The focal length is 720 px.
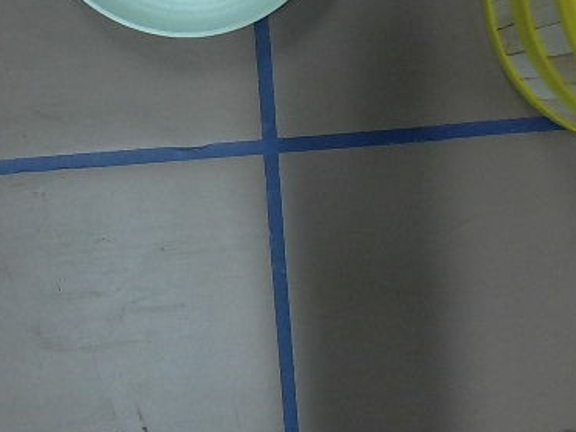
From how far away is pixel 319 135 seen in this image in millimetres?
483

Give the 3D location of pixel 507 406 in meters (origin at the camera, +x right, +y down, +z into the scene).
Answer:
(0.156, 0.135, 0.516)

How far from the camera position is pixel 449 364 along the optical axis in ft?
1.673

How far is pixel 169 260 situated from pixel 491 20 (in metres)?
0.267

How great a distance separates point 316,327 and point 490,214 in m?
0.143

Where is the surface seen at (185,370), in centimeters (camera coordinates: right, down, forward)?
(-7.2, 10.8, 50.6)

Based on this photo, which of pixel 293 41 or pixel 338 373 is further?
pixel 338 373

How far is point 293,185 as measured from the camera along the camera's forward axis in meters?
0.487

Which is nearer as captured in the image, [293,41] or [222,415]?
[293,41]

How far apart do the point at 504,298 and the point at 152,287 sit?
0.244m

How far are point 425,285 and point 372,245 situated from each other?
47mm

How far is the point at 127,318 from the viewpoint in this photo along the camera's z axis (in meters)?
0.499

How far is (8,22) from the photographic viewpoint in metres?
0.466

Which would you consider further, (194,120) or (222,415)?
(222,415)

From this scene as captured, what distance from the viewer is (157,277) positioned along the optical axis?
495 millimetres

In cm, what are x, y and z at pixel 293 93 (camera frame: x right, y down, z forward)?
(0.4, -8.2, 47.8)

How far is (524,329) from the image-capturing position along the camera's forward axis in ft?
1.664

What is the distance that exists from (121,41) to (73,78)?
41 millimetres

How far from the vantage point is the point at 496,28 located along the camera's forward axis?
18.06 inches

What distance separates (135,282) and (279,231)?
0.105 m

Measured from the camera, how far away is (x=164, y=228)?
19.28 inches
